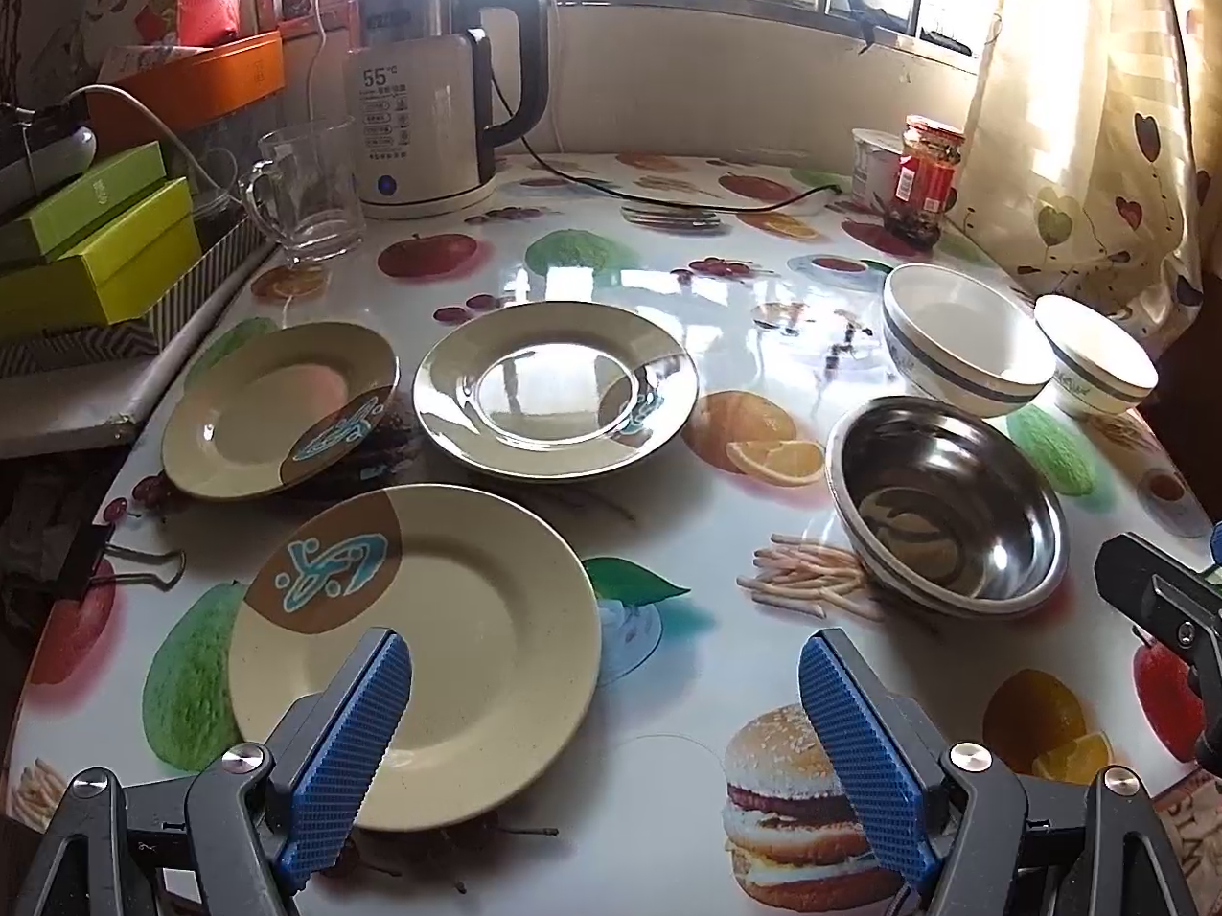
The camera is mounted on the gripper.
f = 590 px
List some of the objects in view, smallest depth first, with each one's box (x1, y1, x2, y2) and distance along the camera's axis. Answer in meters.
- beige plate: [229, 485, 600, 831]; 0.226 m
- stainless steel bowl: [826, 397, 1067, 617]; 0.265 m
- beige plate: [162, 322, 398, 500]; 0.298 m
- white bowl: [883, 263, 1056, 417]; 0.302 m
- beige plate: [413, 301, 698, 481]; 0.318 m
- orange box: [87, 32, 285, 157]; 0.375 m
- glass mug: [242, 121, 365, 262]; 0.409 m
- red-labelled glass jar: [887, 115, 965, 248]; 0.442 m

